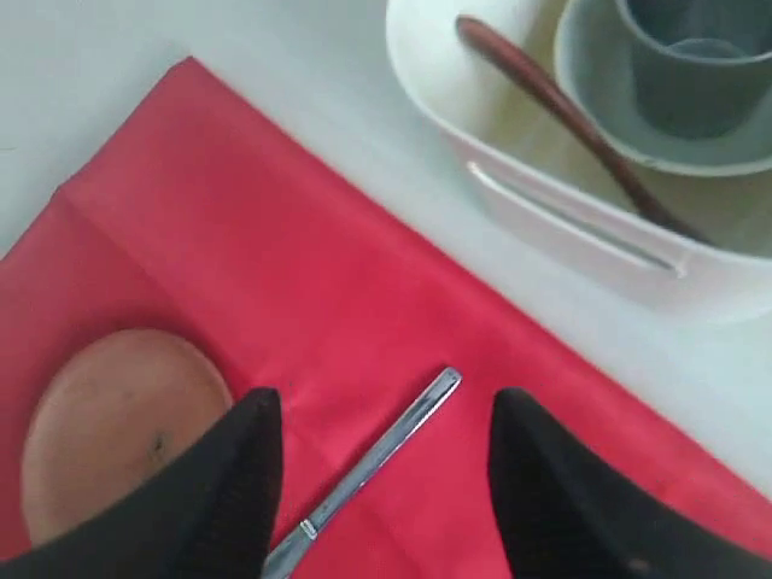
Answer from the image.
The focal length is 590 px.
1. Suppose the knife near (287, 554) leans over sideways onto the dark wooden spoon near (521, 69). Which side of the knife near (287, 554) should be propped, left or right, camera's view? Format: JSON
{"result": "right"}
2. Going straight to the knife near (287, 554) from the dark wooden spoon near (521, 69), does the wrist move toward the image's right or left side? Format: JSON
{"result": "left"}
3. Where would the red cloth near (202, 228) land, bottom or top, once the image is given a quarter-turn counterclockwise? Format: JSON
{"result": "bottom"}
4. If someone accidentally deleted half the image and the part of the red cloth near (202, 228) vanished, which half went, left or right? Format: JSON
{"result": "left"}
